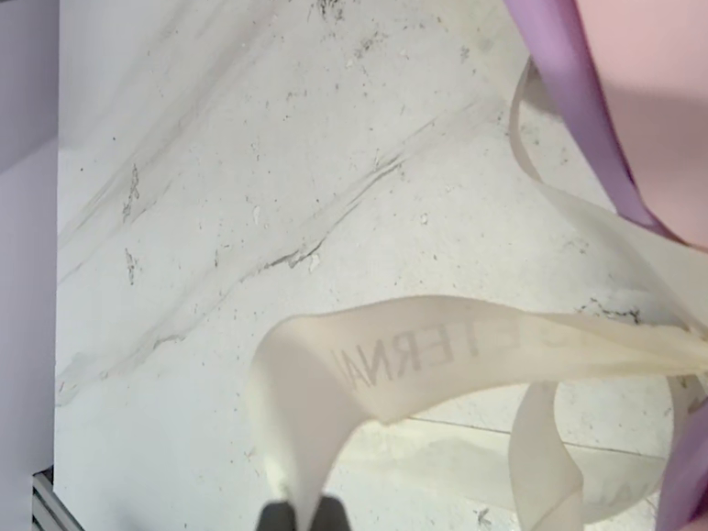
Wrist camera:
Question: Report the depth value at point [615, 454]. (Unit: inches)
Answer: 8.9

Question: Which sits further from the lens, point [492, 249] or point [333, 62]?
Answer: point [333, 62]

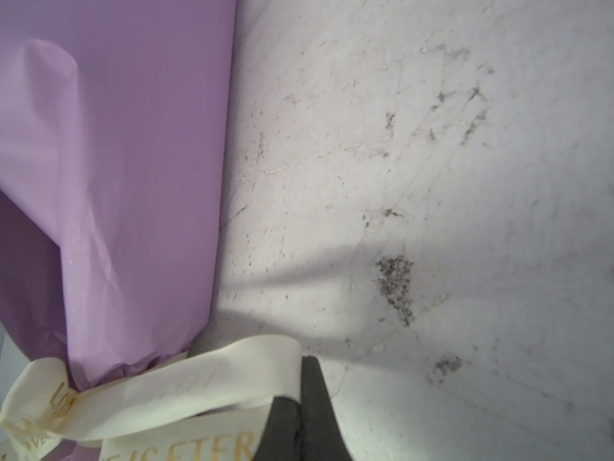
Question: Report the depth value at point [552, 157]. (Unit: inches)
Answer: 3.7

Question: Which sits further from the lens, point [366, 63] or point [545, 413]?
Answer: point [366, 63]

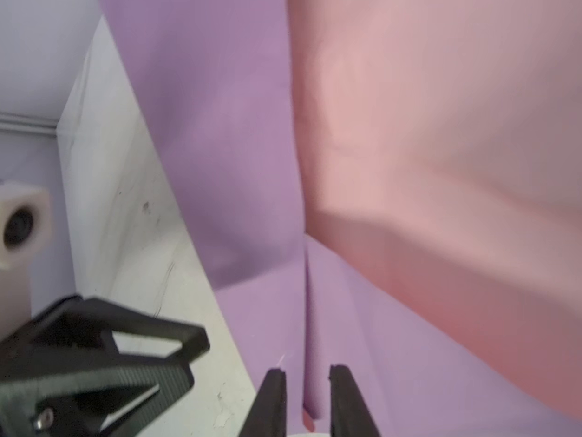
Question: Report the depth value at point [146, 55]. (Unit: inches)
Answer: 11.3

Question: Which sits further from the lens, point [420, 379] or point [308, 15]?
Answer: point [308, 15]

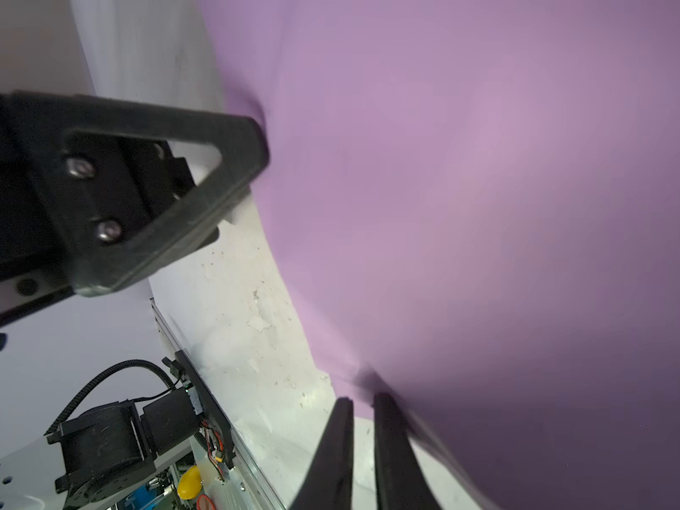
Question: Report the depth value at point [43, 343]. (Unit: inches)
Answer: 22.2

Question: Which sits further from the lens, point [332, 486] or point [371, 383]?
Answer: point [371, 383]

